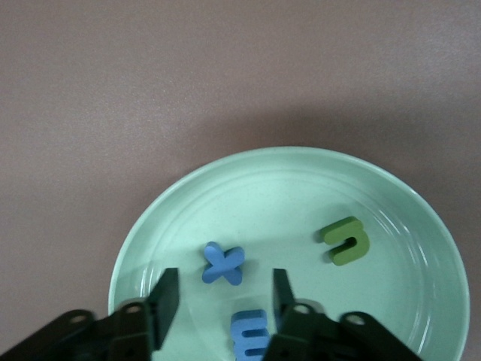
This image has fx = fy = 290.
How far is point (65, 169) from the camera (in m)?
0.178
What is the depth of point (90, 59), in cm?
16.6
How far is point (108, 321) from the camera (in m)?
0.114
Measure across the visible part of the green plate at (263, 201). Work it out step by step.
Actual span: about 17.9 cm
Edges: (119, 253), (458, 253)
Apparent span = 458 - 119 = 339 px
